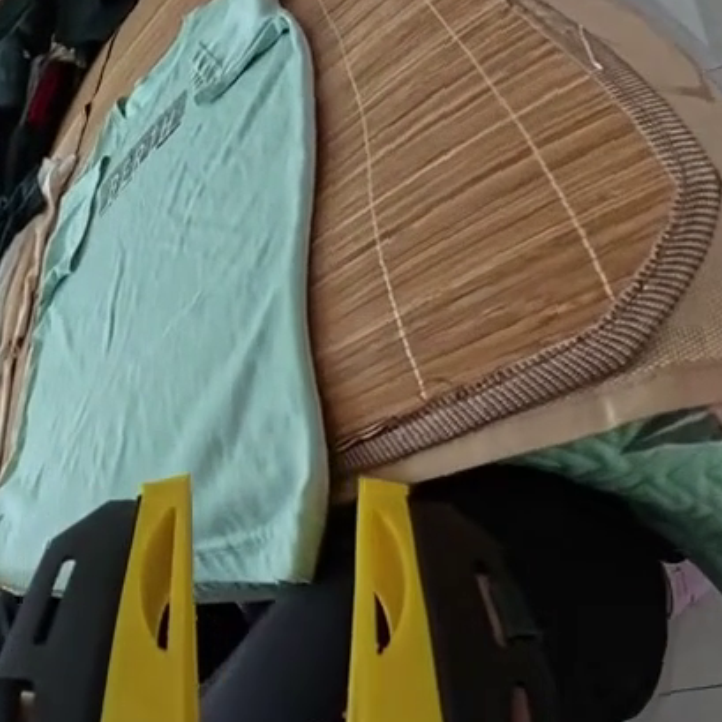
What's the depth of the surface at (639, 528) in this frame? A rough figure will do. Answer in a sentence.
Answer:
It's roughly 0.21 metres from the lens.
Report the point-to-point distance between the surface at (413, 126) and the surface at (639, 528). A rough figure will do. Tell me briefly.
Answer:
Best guess: 0.22 metres.
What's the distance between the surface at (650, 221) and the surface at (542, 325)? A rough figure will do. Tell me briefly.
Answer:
Somewhere around 0.05 metres.
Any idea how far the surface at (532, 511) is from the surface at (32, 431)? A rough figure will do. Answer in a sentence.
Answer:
The distance is about 0.59 metres.
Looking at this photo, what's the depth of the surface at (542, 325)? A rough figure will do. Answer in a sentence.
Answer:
The depth is 0.16 metres.
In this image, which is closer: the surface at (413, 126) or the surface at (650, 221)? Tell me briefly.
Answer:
Closer: the surface at (650, 221)
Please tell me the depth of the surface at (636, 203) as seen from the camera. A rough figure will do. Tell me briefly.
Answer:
Roughly 0.15 metres from the viewpoint.
